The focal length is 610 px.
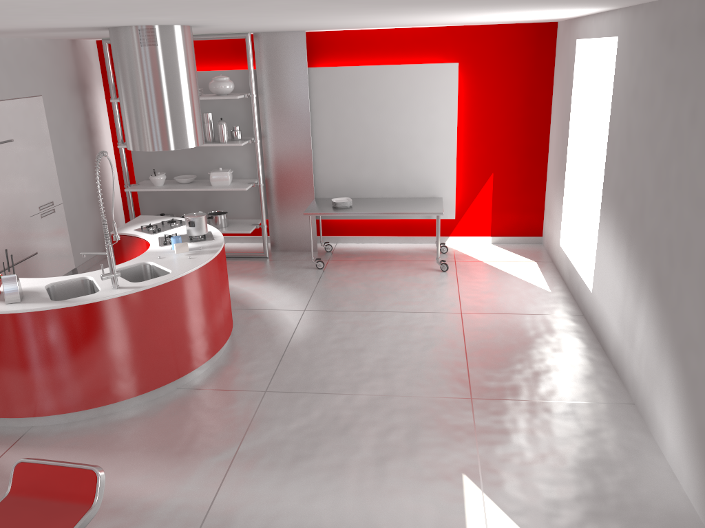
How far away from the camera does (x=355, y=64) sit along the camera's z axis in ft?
23.7

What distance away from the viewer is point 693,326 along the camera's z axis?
10.8 ft

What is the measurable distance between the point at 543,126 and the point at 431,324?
124 inches

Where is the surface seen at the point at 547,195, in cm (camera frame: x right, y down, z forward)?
(235, -82, 734)

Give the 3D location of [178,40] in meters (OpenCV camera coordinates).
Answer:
(-1.36, -1.75, 4.78)

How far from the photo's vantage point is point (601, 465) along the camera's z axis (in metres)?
3.60

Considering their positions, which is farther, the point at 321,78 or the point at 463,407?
the point at 321,78

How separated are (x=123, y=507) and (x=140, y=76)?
3.14 m

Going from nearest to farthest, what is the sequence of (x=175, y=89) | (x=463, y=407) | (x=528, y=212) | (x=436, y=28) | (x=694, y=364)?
(x=694, y=364)
(x=463, y=407)
(x=175, y=89)
(x=436, y=28)
(x=528, y=212)

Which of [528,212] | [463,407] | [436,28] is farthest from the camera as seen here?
[528,212]

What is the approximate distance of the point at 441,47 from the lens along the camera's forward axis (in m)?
7.05

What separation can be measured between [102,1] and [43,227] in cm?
454

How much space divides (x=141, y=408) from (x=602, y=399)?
3265mm

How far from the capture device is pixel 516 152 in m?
7.34

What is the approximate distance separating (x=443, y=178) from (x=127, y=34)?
12.7ft

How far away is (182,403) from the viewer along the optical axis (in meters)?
4.41

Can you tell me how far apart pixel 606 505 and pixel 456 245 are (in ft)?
15.4

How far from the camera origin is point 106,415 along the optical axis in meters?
4.29

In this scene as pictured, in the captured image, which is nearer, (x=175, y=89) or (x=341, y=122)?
(x=175, y=89)

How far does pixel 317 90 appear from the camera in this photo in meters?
7.09

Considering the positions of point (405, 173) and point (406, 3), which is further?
point (405, 173)

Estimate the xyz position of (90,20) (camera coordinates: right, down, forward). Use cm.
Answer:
(-164, -153, 382)

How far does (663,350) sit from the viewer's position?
370 centimetres
